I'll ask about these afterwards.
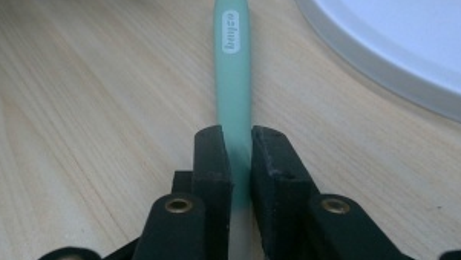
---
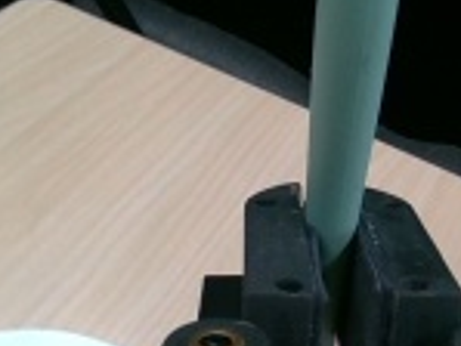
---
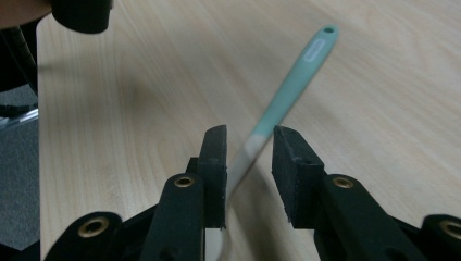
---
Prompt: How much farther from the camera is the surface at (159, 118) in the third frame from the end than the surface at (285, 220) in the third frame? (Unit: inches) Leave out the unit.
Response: 1.1

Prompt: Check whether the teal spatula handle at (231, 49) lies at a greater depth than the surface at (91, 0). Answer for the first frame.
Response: no

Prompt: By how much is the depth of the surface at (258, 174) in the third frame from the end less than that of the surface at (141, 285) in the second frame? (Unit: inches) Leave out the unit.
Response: 13.6

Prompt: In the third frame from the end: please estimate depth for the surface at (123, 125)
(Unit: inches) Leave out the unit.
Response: 5.3

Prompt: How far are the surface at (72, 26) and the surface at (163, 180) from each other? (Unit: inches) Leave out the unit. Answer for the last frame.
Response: 3.5

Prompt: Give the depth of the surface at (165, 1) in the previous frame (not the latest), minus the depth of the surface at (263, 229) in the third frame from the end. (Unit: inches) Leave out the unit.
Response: 61.6

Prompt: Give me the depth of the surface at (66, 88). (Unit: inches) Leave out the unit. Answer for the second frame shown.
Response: 22.4

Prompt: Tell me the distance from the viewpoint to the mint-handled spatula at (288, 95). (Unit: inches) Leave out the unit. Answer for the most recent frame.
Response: 5.4

